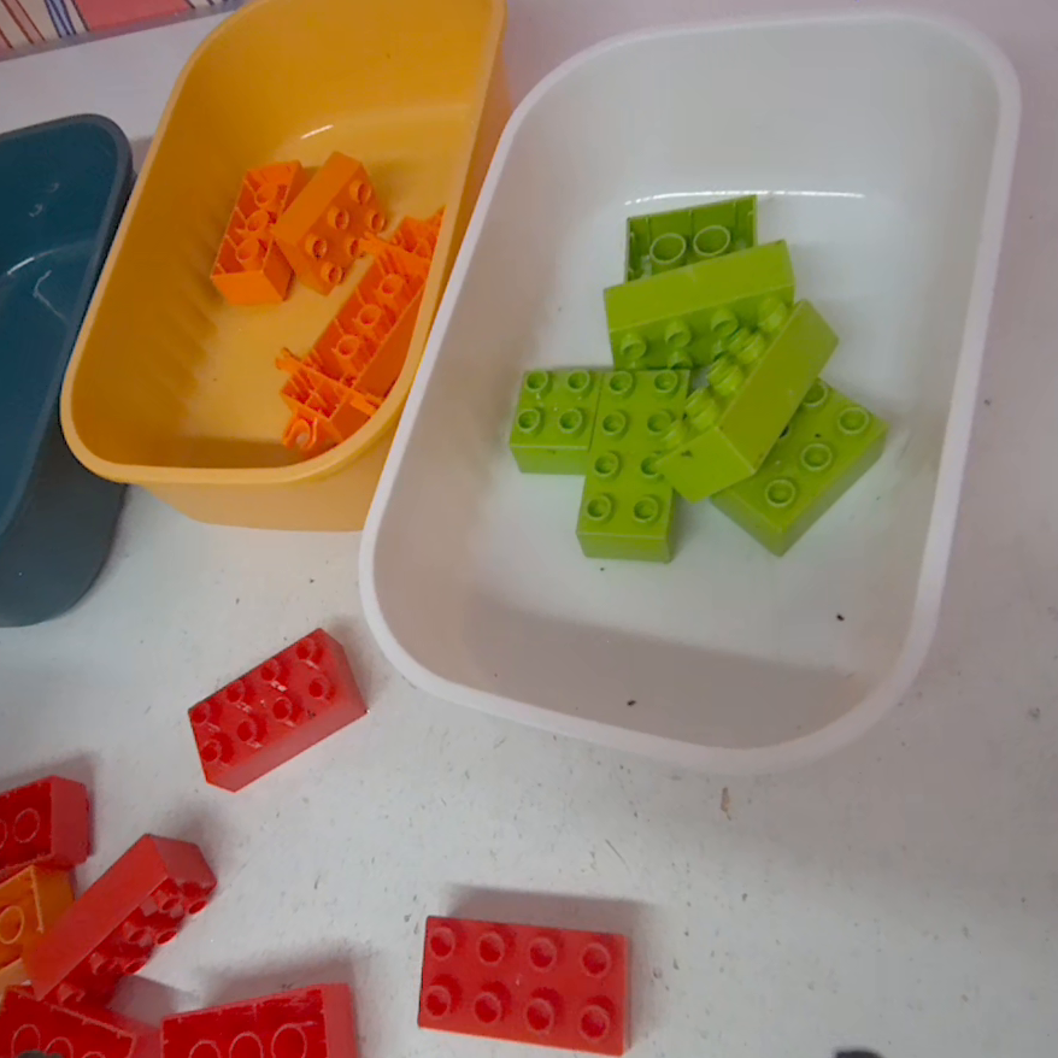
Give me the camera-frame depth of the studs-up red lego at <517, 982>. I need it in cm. 24.9 cm
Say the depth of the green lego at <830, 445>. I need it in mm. 265 mm
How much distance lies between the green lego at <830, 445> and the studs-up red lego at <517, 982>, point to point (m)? 0.190 m
